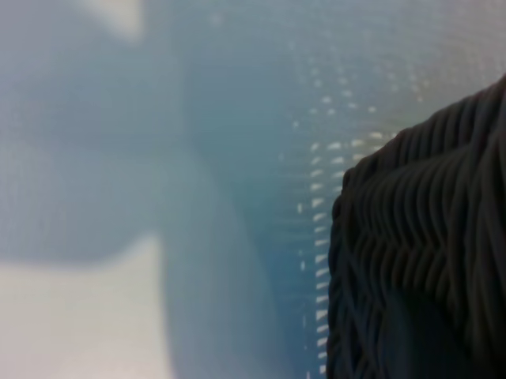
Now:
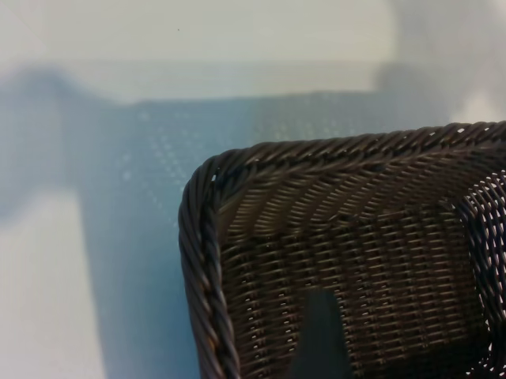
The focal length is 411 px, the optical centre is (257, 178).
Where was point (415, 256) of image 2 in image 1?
out of view
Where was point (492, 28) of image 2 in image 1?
out of view
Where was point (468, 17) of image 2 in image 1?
out of view
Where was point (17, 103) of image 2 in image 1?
out of view
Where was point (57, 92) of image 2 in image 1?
out of view
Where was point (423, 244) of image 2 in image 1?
out of view
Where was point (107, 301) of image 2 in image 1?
[228, 176]
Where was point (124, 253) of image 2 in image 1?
[256, 124]
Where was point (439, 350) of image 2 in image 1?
out of view
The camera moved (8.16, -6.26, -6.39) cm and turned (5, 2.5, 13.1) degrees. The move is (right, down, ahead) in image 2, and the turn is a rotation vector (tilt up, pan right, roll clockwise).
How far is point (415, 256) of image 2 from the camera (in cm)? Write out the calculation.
Match in image 1: out of view, so can't triangulate
Depth ≈ 39.7 cm
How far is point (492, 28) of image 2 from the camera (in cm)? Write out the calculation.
Match in image 1: out of view, so can't triangulate
Depth ≈ 57.2 cm
